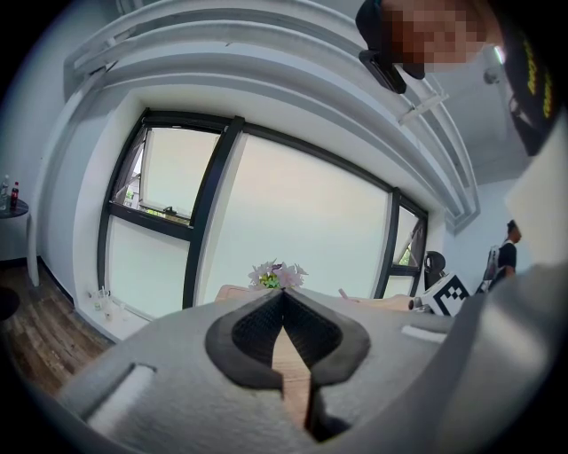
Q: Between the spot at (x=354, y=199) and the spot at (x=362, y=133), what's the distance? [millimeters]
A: 553
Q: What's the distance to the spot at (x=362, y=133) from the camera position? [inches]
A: 30.2
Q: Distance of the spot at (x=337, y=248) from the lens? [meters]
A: 1.071
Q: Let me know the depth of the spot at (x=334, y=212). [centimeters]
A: 106.6
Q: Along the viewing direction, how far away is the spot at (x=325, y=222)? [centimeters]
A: 104.5
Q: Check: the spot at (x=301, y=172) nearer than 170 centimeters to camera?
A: yes
